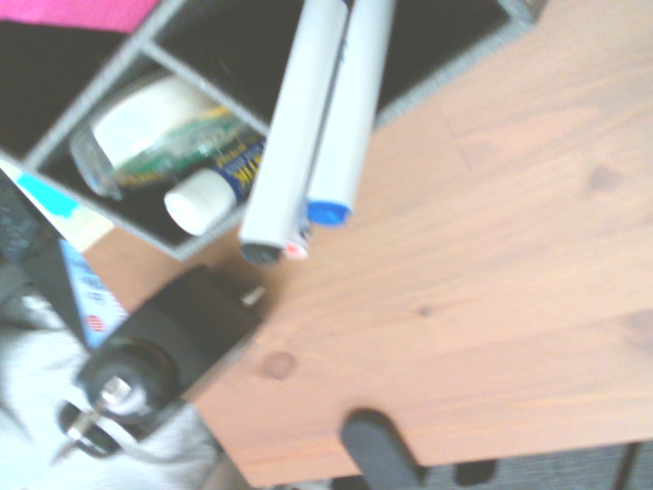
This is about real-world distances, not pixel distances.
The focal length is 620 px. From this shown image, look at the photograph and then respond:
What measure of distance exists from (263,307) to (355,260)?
0.074m

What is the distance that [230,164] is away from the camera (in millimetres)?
266

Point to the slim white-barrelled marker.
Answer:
[293, 128]

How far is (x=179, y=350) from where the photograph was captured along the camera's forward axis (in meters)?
0.311

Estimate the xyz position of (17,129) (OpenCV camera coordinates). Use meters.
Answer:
(-0.131, -0.047, 0.264)

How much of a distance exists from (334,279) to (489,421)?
4.87 inches

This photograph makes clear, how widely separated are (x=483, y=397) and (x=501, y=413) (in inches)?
0.56

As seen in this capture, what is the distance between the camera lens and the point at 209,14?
225 millimetres

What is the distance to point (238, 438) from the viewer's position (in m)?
0.451

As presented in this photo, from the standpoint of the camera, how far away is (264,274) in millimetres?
356

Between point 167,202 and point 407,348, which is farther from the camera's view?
point 407,348

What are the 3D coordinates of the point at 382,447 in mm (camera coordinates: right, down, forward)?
(34, 131, 391)

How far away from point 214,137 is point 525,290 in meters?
0.167

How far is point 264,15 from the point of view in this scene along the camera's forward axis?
25.9 centimetres

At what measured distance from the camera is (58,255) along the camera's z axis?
2.686 feet

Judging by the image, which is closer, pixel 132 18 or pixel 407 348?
pixel 132 18

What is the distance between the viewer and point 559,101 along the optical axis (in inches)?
9.90

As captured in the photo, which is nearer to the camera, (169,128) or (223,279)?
(169,128)
